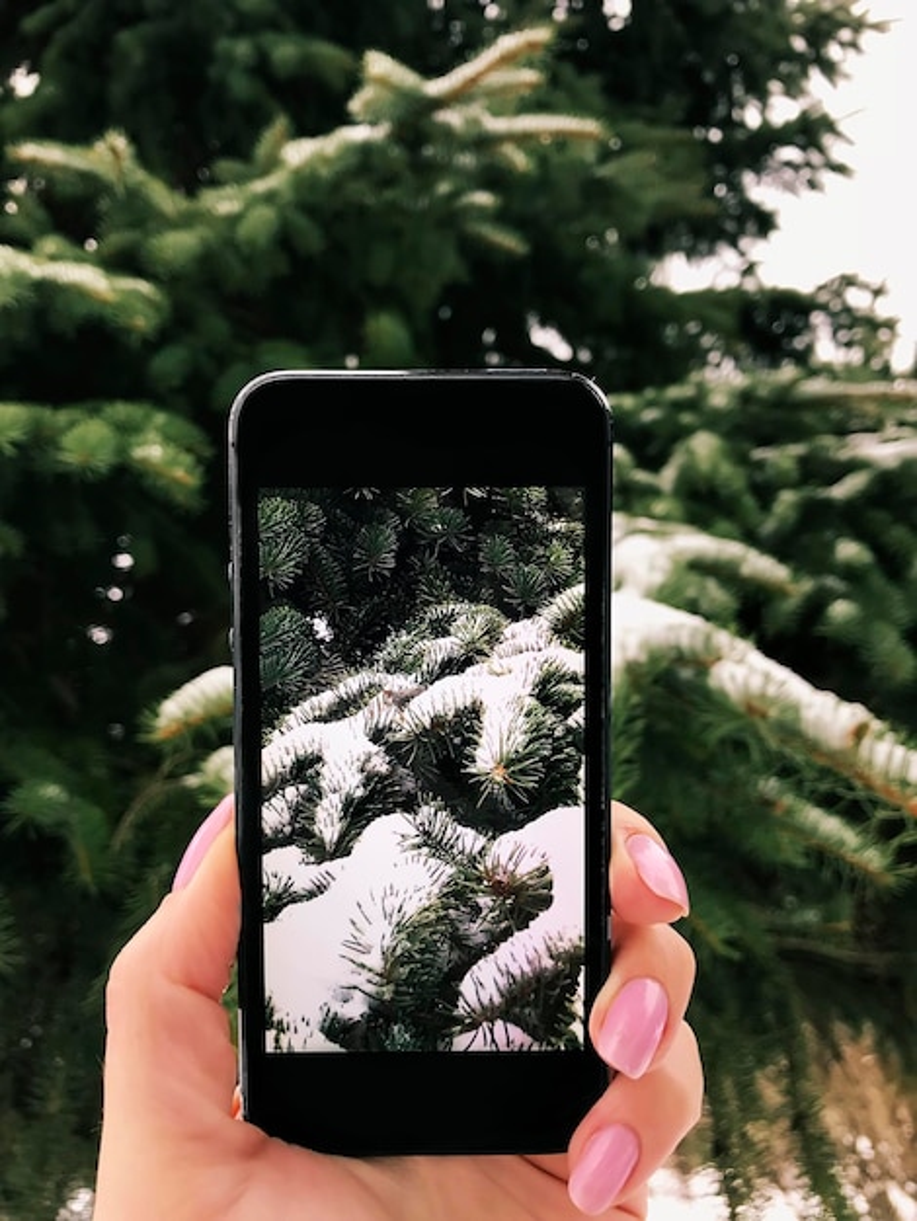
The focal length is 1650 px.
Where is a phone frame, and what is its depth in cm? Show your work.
Location: (434, 457)
Edges: (416, 1147), (428, 375)
Apparent size = √((428 - 416)² + (1147 - 375)²) = 772 px
Actual size ≈ 12.3 cm
Distance = focal length · actual size / apparent size = 1650 · 12.3 / 772 = 26.3 cm
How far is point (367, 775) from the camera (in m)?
0.263
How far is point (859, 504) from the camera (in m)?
0.393
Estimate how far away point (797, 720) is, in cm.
28.7
